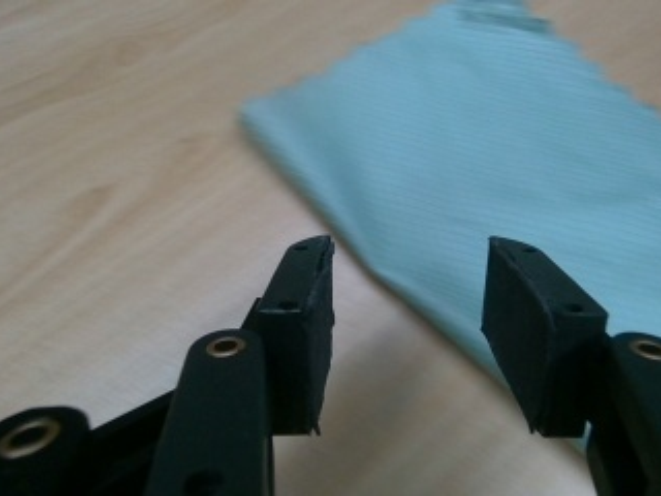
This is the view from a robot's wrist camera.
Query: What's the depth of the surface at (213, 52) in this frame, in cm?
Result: I'd say 19 centimetres.
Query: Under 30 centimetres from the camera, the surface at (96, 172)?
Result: Yes
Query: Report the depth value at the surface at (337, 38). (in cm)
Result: 19 centimetres from the camera.
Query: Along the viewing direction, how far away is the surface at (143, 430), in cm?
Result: It's 7 centimetres away.
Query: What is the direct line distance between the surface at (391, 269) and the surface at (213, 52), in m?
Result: approx 0.12 metres
